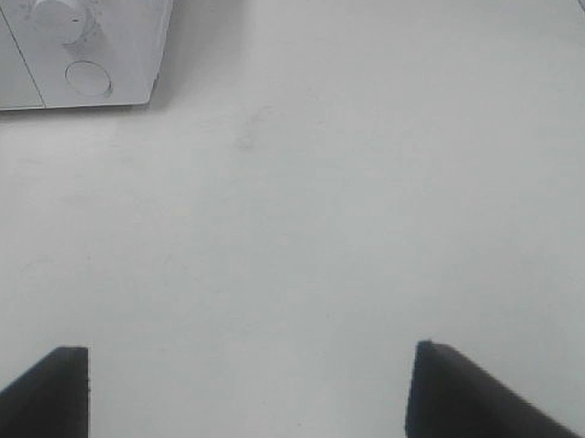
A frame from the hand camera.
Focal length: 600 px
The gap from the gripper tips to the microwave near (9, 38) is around 42.0 cm.
